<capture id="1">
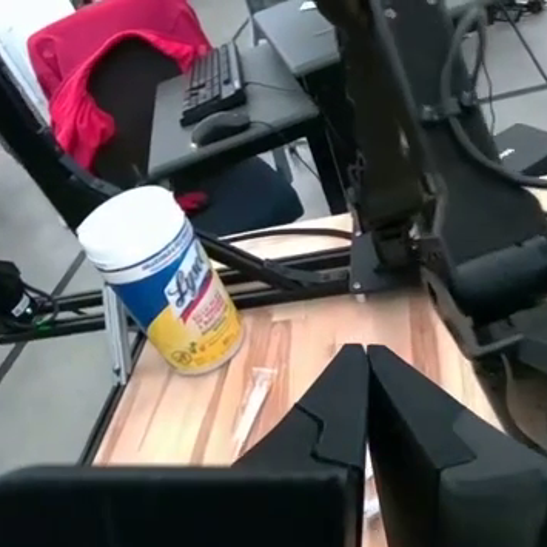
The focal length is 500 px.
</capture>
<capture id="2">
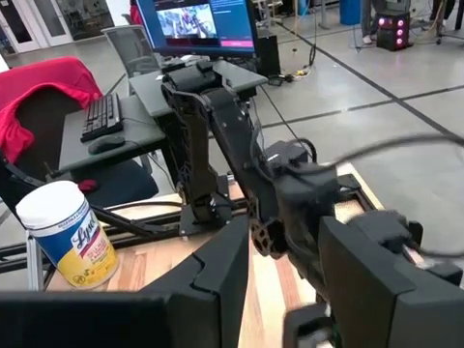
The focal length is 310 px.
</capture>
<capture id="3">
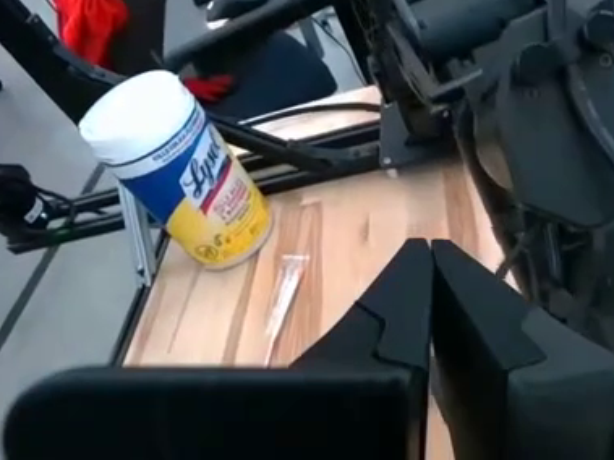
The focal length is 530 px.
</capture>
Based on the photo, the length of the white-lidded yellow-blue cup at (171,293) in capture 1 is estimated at 22.8 cm.
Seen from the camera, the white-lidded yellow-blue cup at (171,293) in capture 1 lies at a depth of 53.3 cm.
